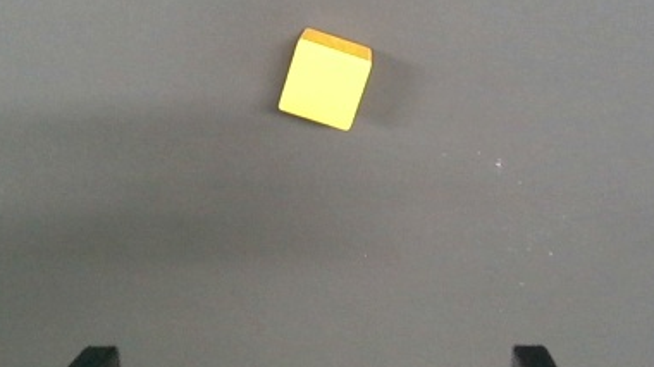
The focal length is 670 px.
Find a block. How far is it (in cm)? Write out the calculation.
Location: (324, 80)
Opposite edges: (288, 68), (366, 92)
Apparent size = √((366 − 288)² + (92 − 68)²) = 82 px
Actual size ≈ 5.3 cm
Distance = focal length × actual size ÷ apparent size = 670 × 5.3 ÷ 82 = 43.3 cm
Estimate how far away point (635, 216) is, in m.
0.519
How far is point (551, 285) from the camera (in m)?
0.537
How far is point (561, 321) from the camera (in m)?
0.547
